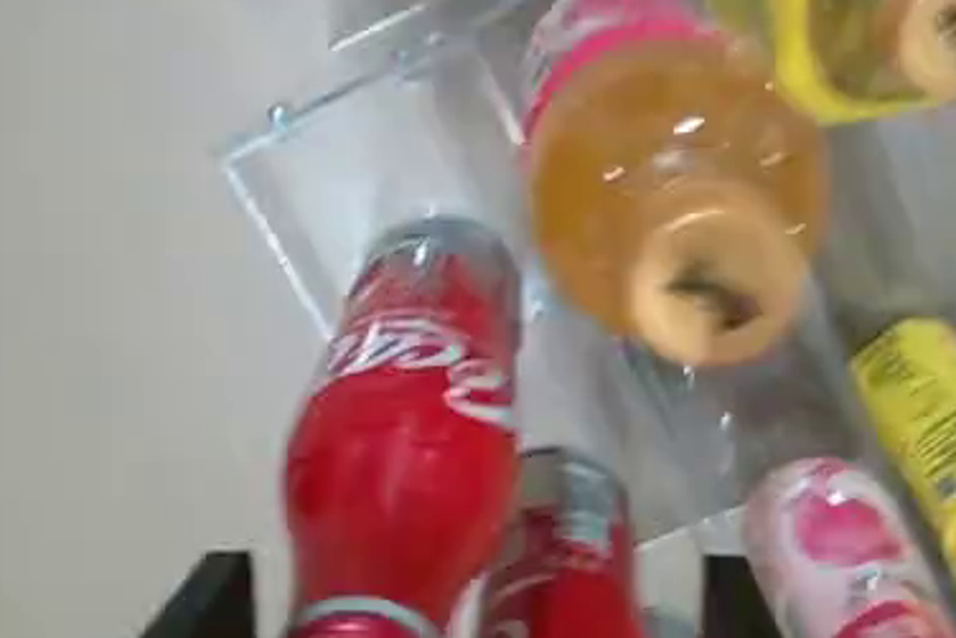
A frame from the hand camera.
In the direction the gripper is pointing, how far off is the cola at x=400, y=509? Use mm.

about 28 mm

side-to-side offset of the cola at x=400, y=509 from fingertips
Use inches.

left: 0.7 in

